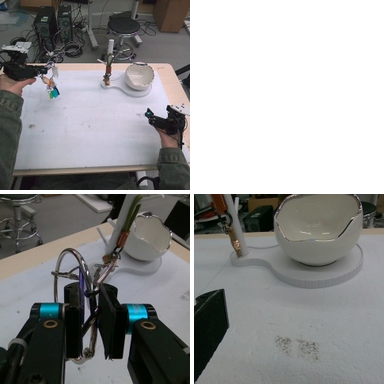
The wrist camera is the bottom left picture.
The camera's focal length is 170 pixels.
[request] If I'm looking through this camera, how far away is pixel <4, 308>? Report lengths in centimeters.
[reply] 31.8 cm
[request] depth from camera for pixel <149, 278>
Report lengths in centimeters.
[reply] 48.7 cm
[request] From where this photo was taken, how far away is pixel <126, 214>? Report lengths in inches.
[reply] 12.7 in
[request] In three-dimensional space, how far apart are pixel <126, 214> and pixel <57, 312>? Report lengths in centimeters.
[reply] 29.1 cm
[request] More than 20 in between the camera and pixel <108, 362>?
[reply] No
